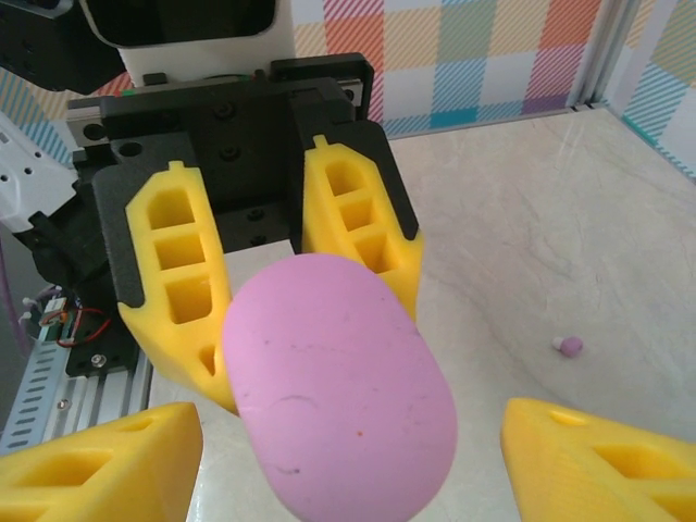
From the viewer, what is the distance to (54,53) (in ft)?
0.595

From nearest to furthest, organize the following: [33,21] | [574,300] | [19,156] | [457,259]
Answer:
[33,21]
[19,156]
[574,300]
[457,259]

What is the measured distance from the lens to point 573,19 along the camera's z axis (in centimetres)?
67.6

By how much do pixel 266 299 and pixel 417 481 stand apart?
0.045m

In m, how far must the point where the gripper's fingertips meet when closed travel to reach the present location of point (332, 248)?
0.048

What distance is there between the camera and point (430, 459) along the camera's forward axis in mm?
76

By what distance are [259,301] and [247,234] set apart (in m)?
0.077

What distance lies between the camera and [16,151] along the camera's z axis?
34.7 centimetres

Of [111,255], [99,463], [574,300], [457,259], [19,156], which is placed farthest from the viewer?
[457,259]

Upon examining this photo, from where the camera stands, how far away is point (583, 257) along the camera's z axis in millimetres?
499

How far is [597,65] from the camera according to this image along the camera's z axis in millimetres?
723

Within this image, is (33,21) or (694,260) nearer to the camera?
(33,21)

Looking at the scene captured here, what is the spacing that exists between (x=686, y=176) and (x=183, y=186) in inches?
28.07

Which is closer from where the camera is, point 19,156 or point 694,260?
point 19,156

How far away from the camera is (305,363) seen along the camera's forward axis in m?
0.080

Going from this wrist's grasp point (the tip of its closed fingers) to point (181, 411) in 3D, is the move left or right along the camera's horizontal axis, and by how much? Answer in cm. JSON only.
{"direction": "left", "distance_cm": 3.4}

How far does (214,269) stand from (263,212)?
0.057 m

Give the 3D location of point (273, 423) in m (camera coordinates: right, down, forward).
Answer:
(-0.012, 0.028, 0.075)

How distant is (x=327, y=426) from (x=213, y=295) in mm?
45

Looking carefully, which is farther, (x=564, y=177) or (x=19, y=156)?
(x=564, y=177)

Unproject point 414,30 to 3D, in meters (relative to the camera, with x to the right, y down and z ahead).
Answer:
(0.109, -0.351, 0.643)

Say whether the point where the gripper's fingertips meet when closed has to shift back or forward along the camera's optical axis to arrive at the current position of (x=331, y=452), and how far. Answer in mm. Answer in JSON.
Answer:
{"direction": "back", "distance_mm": 20}

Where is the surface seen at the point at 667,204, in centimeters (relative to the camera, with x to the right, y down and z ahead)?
(42.0, -7.4, 54.7)

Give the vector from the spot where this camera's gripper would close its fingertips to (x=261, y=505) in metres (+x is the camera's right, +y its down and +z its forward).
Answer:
(-0.068, 0.164, 0.255)

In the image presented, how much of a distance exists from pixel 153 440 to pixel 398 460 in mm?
43

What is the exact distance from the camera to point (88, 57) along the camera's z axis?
188 millimetres

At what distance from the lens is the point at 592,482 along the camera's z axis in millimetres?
61
